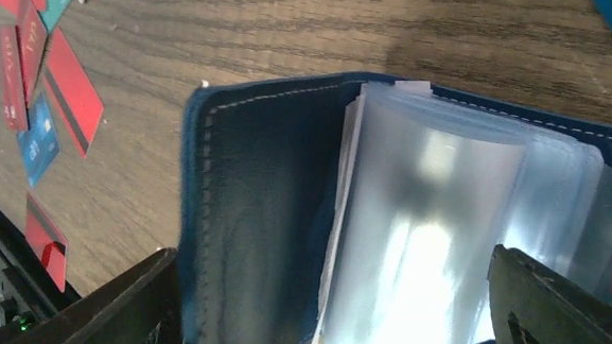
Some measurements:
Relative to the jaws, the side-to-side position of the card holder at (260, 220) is 1.8 cm left.
